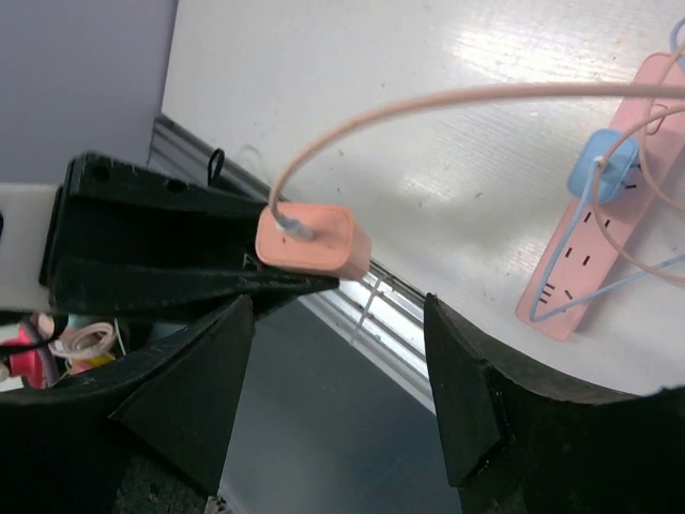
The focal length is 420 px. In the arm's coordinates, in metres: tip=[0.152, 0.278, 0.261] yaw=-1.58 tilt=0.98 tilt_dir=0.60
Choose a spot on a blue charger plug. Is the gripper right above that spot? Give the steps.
Blue charger plug: at (624, 160)
Where the gripper would land: (548, 249)
Offset right in the picture ≈ 0.057 m
Offset up in the picture ≈ 0.062 m
Picture right, in the arm's axes = (cos(yaw), sin(yaw)) = (cos(-1.58), sin(-1.58)) = (-0.009, -1.000)
Picture up, in the arm's axes = (-sin(yaw), cos(yaw)) = (1.000, -0.009)
Move = offset right × picture right + offset up × picture up = 0.057 × (-0.009, -1.000) + 0.062 × (1.000, -0.009) = (0.061, -0.058) m
New position = tip + move = (0.152, 0.278) + (0.061, -0.058) = (0.213, 0.220) m
Length of the move = √(0.061² + (-0.058)²) = 0.084 m
Lined up (within 0.02 m)? 0.084 ≥ 0.02, so no
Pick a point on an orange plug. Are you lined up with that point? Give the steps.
Orange plug: at (338, 251)
Where the gripper would land: (548, 249)
Offset right in the picture ≈ -0.016 m
Offset up in the picture ≈ 0.017 m
Picture right, in the arm's axes = (cos(yaw), sin(yaw)) = (cos(-1.58), sin(-1.58)) = (-0.009, -1.000)
Picture up, in the arm's axes = (-sin(yaw), cos(yaw)) = (1.000, -0.009)
Move = offset right × picture right + offset up × picture up = -0.016 × (-0.009, -1.000) + 0.017 × (1.000, -0.009) = (0.017, 0.016) m
New position = tip + move = (0.152, 0.278) + (0.017, 0.016) = (0.169, 0.294) m
Length of the move = √(0.017² + 0.016²) = 0.023 m
Lined up (within 0.02 m)? 0.023 ≥ 0.02, so no
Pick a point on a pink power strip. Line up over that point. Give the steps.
Pink power strip: at (585, 261)
Where the gripper would land: (548, 249)
Offset right in the picture ≈ 0.033 m
Offset up in the picture ≈ -0.005 m
Picture right, in the arm's axes = (cos(yaw), sin(yaw)) = (cos(-1.58), sin(-1.58)) = (-0.009, -1.000)
Picture up, in the arm's axes = (-sin(yaw), cos(yaw)) = (1.000, -0.009)
Move = offset right × picture right + offset up × picture up = 0.033 × (-0.009, -1.000) + (-0.005) × (1.000, -0.009) = (-0.005, -0.033) m
New position = tip + move = (0.152, 0.278) + (-0.005, -0.033) = (0.147, 0.245) m
Length of the move = √((-0.005)² + (-0.033)²) = 0.033 m
Lined up before the move (within 0.02 m)? 0.033 ≥ 0.02, so no
